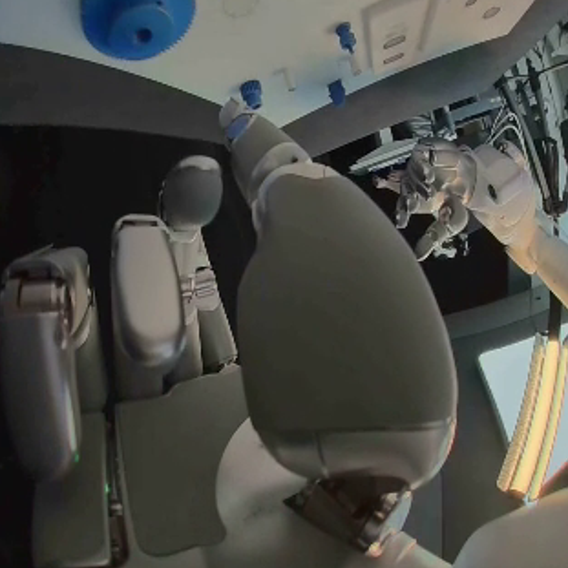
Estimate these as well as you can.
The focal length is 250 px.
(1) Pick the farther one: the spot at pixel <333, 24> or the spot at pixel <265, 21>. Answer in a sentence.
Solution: Ranking the spot at pixel <333, 24> and the spot at pixel <265, 21> by depth, the farther comes out as the spot at pixel <333, 24>.
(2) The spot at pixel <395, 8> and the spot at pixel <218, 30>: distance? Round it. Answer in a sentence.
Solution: The spot at pixel <395, 8> and the spot at pixel <218, 30> sit about 14 centimetres from each other.
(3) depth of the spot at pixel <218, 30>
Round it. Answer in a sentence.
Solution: In camera coordinates, the spot at pixel <218, 30> has a depth of 12 centimetres.
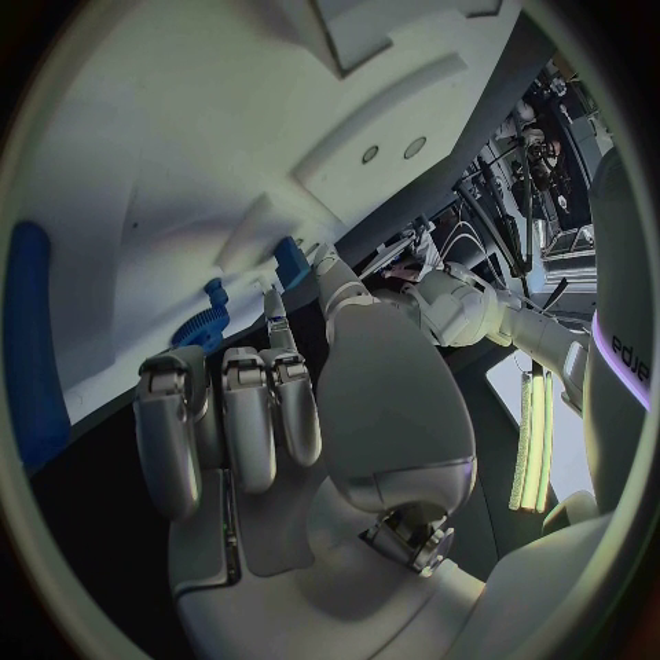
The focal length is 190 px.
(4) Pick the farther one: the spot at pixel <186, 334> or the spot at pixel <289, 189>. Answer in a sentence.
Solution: Ranking the spot at pixel <186, 334> and the spot at pixel <289, 189> by depth, the farther comes out as the spot at pixel <186, 334>.
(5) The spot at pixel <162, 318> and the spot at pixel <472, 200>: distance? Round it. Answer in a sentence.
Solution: The spot at pixel <162, 318> and the spot at pixel <472, 200> sit about 73 centimetres from each other.
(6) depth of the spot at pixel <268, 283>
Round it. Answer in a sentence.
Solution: In camera coordinates, the spot at pixel <268, 283> has a depth of 19 centimetres.
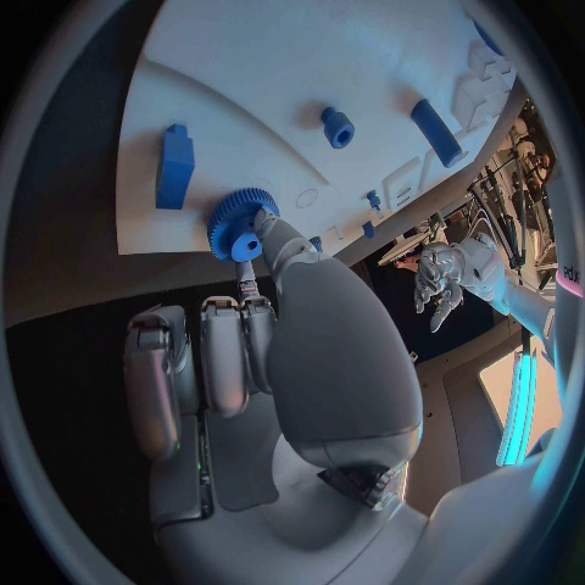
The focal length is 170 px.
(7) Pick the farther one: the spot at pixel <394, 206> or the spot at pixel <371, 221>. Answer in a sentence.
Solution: Ranking the spot at pixel <394, 206> and the spot at pixel <371, 221> by depth, the farther comes out as the spot at pixel <371, 221>.
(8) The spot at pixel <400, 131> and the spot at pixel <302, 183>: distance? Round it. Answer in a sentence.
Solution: The spot at pixel <400, 131> and the spot at pixel <302, 183> sit about 9 centimetres from each other.
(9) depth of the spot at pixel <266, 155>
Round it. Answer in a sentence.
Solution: In camera coordinates, the spot at pixel <266, 155> has a depth of 9 centimetres.
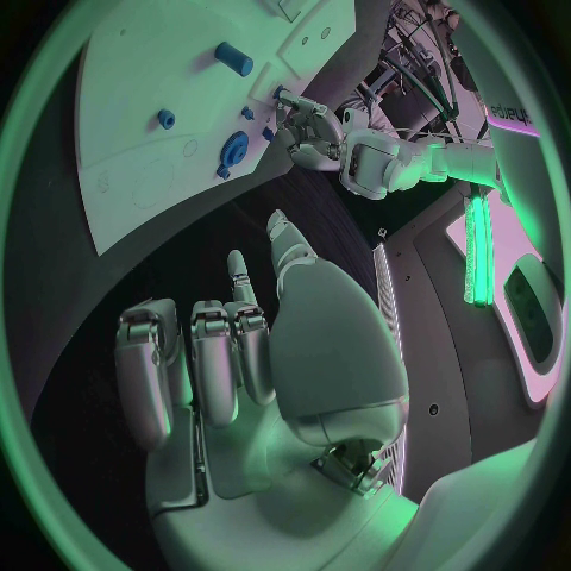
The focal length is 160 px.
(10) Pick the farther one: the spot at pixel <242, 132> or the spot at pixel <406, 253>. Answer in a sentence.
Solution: Ranking the spot at pixel <242, 132> and the spot at pixel <406, 253> by depth, the farther comes out as the spot at pixel <406, 253>.
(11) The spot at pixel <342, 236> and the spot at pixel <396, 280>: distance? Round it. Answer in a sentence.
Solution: The spot at pixel <342, 236> and the spot at pixel <396, 280> sit about 93 centimetres from each other.
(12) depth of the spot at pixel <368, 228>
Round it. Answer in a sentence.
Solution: In camera coordinates, the spot at pixel <368, 228> has a depth of 260 centimetres.
